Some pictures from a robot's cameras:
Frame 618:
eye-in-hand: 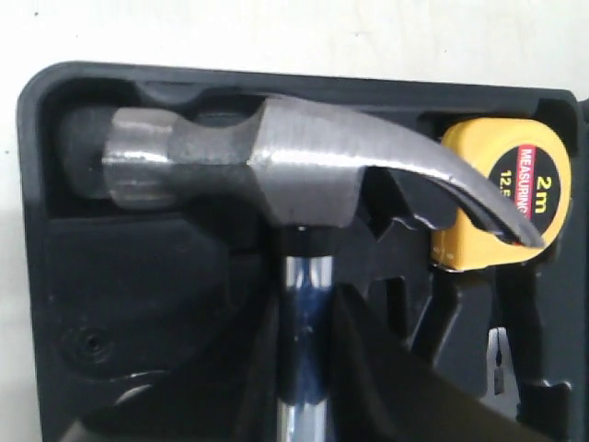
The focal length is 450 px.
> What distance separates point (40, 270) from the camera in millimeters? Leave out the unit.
119
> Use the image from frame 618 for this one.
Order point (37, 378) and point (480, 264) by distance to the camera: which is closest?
point (37, 378)
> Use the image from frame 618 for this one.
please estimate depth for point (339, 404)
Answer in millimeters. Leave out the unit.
96
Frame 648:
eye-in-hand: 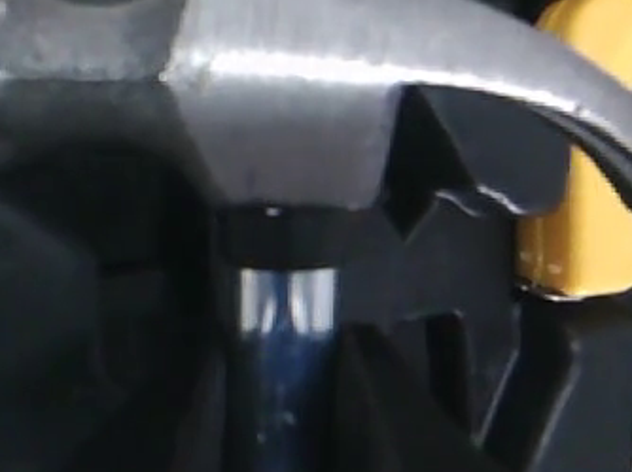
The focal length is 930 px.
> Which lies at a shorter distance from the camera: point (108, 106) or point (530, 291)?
point (108, 106)
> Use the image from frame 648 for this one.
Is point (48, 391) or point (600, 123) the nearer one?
point (600, 123)
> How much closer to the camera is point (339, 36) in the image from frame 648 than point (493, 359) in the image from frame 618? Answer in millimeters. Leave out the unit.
112
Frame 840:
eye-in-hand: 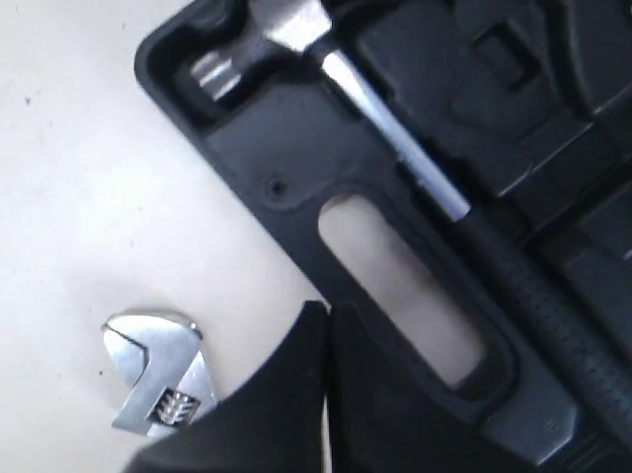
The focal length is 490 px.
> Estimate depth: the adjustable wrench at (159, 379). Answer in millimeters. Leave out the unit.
207
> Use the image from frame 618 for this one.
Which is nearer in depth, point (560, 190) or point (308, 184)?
point (308, 184)
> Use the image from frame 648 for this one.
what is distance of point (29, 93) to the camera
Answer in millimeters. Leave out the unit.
87
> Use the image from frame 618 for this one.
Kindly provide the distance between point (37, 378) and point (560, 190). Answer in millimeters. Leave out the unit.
195
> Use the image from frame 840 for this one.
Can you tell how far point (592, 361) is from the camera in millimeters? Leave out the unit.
195
